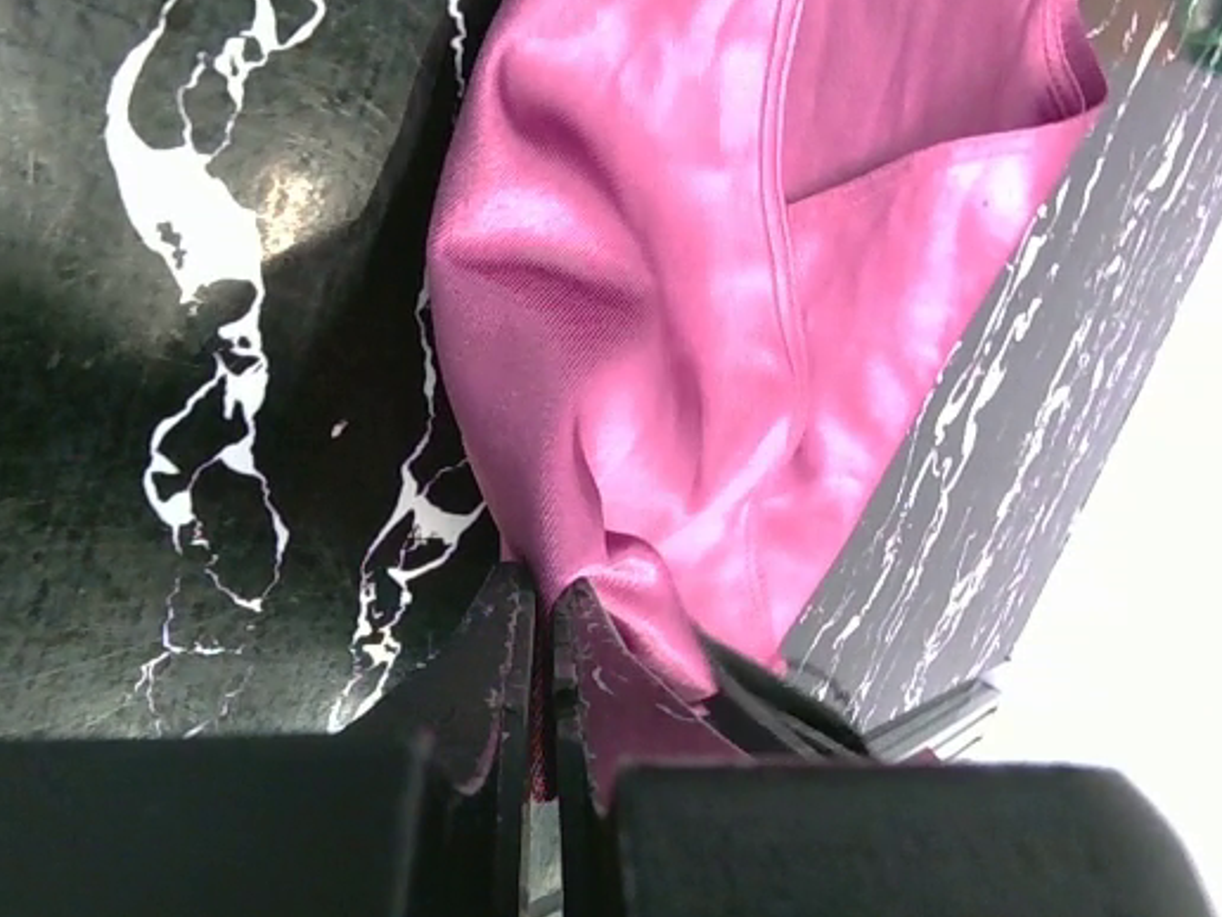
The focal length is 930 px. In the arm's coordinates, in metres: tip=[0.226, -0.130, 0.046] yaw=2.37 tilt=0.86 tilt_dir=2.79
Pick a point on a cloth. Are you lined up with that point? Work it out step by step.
Cloth: at (773, 122)
Going straight down, the gripper lands at: (550, 583)
Gap right in the image ≈ 0.102 m
Gap up in the image ≈ 0.053 m
Image right, in the arm's axes = (cos(yaw), sin(yaw)) = (cos(2.37), sin(2.37)) = (-0.717, 0.697)
Image up, in the arm's axes = (-sin(yaw), cos(yaw)) = (-0.697, -0.717)
Move = gap right × image right + gap up × image up = 0.102 × (-0.717, 0.697) + 0.053 × (-0.697, -0.717) = (-0.110, 0.033) m
Target = tip + move = (0.226, -0.130) + (-0.110, 0.033) = (0.116, -0.097) m
Length of the move = √((-0.110)² + 0.033²) = 0.115 m
Lined up (within 0.02 m)? 0.115 ≥ 0.02, so no
